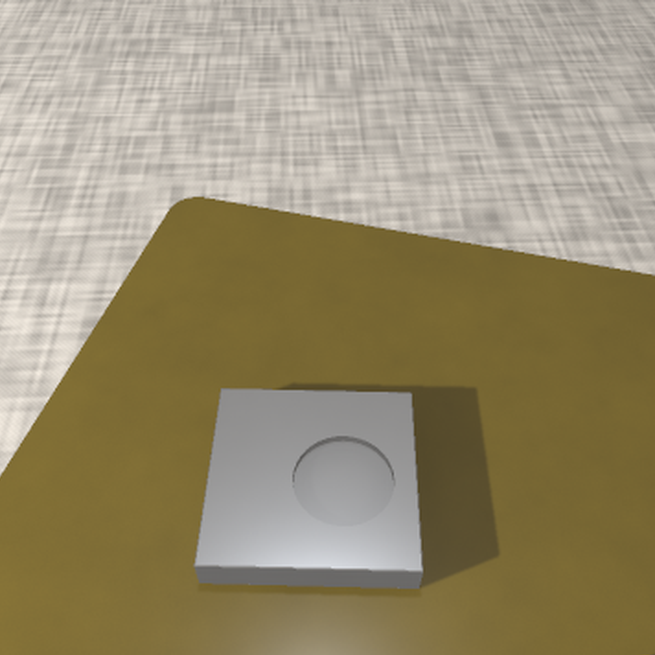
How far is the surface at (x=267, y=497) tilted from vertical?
90 degrees

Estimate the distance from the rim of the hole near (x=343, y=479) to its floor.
0.4 centimetres

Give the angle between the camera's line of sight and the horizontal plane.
48 degrees

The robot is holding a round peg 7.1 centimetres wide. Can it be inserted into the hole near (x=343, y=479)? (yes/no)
no

